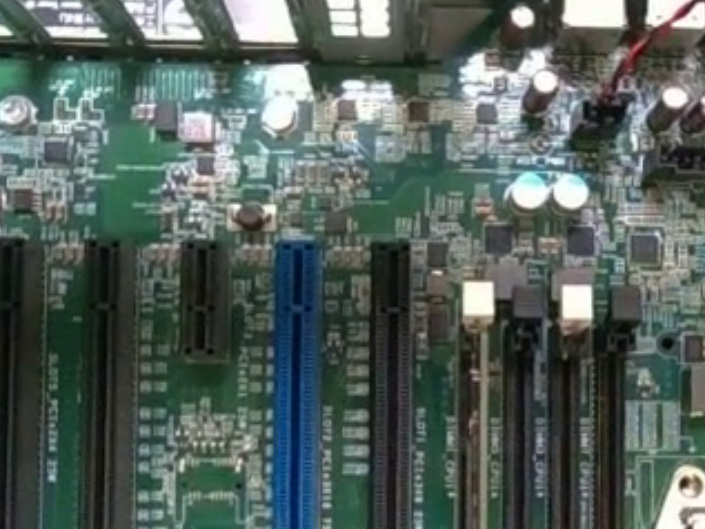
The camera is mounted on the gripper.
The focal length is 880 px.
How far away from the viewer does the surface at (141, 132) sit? 20.9cm.
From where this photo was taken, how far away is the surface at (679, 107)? 19.1cm.
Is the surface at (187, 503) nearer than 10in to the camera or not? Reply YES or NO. YES.
